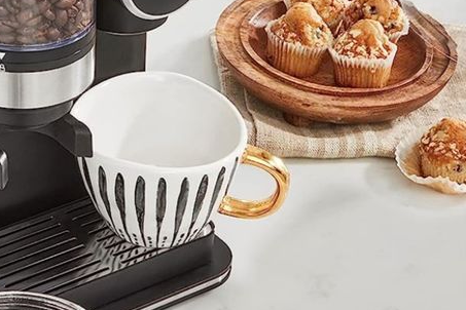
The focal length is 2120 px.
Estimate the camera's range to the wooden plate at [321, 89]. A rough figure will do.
51 inches
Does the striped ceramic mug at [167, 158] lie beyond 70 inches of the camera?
No
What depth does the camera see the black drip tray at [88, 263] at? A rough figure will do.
44 inches
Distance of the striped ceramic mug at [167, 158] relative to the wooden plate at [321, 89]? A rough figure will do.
6 inches
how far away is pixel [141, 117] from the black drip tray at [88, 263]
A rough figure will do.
3 inches
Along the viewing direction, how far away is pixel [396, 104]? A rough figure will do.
50 inches
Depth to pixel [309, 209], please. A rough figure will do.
48 inches
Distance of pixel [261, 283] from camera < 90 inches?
Yes
